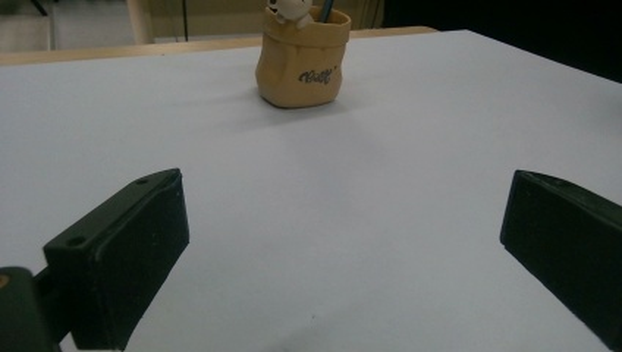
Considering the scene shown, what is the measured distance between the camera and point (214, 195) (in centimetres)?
20.1

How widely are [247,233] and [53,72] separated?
274mm

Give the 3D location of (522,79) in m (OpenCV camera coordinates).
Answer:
(0.303, -0.137, 0.451)

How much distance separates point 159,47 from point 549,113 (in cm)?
50.6

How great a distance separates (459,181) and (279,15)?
19.2 centimetres

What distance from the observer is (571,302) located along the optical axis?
0.074 metres

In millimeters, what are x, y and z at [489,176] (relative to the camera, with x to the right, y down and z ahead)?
(143, 1, 255)

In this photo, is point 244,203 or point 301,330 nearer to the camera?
point 301,330

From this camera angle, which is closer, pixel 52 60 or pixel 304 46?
pixel 304 46

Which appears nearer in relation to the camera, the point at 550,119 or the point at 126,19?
the point at 550,119

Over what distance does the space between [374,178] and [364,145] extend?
1.63 inches

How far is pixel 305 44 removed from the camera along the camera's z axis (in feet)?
0.865

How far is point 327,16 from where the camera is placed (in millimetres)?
306

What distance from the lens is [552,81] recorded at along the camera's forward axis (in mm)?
462

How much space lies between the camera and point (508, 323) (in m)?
0.157

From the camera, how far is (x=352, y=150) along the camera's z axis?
0.259m

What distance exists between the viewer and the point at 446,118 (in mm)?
329

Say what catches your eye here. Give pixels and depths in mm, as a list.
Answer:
- cup [302, 59]: 270 mm
